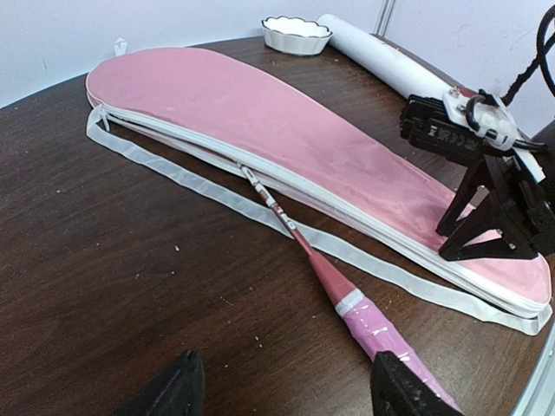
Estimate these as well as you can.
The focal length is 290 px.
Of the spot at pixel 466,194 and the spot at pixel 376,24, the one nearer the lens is the spot at pixel 466,194.
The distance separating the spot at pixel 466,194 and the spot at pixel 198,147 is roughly 25.1 centimetres.
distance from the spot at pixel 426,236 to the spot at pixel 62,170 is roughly 38.4 centimetres
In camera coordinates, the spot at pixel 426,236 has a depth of 25.6 centimetres.
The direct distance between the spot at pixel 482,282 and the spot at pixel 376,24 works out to 83.1 centimetres.
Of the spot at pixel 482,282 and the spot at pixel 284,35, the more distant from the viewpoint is the spot at pixel 284,35.
